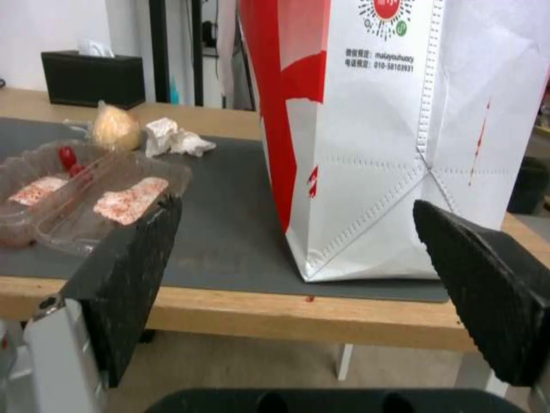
camera to pixel (185, 289) distance pls
a: 16.1 cm b: 27.3 cm c: 9.5 cm
=> b
Find the distance between pixel (203, 271) and the camera.
a: 29.4 cm b: 15.2 cm c: 7.9 cm
=> a
Work out how far pixel (215, 312) is from the camera's viewpoint.
a: 51.3 cm b: 26.2 cm
=> b
Does pixel (58, 167) sit beyond the 29 cm mark from the camera?
a: Yes b: No
=> a
What's the camera depth reading for pixel (286, 75)?
a: 27.0 cm b: 43.0 cm c: 68.5 cm d: 16.9 cm
=> a
What is the direct line distance between pixel (203, 271) and pixel (185, 289)?
a: 1.4 cm b: 2.6 cm
=> b
Checking: how far is pixel (36, 285) from my camera right now?
a: 13.5 cm b: 25.8 cm
=> b
